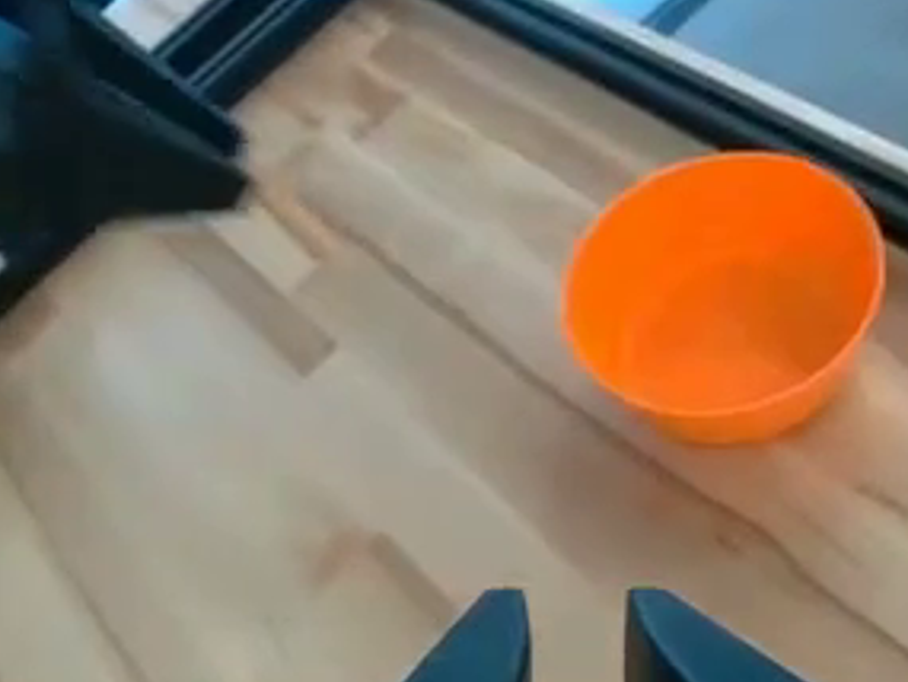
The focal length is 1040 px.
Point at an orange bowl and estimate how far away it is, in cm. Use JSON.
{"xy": [727, 278], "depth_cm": 43.5}
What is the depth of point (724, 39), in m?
1.67
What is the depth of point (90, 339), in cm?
56.5
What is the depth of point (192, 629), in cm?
45.1
